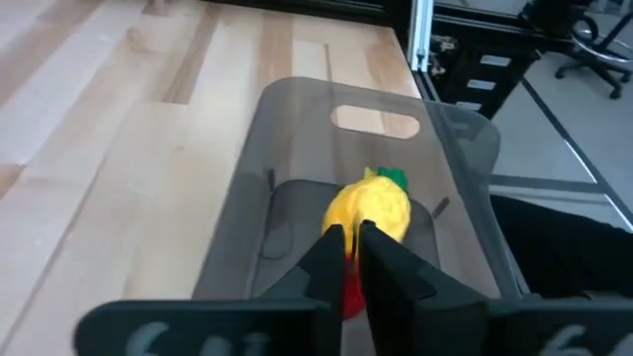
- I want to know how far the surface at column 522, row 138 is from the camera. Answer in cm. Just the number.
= 186.9
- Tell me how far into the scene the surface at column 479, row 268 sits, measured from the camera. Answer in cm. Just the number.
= 21.7
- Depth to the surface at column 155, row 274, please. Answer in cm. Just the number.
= 18.3
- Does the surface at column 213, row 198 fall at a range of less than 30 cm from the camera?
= Yep
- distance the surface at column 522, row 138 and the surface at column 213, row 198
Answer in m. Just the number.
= 2.093
